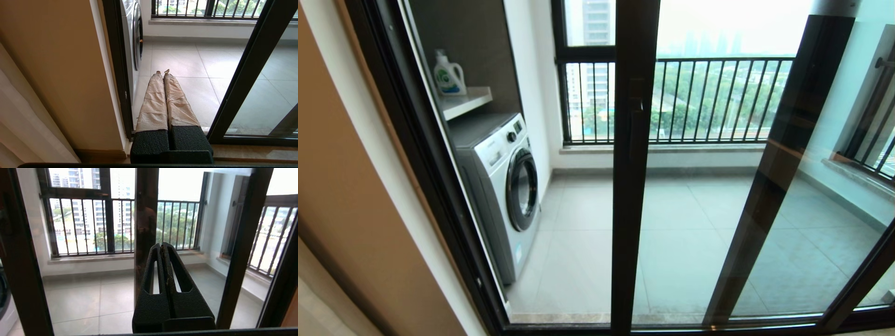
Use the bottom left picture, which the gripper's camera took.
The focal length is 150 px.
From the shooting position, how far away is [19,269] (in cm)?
45.8

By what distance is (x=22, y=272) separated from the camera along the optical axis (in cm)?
46.2
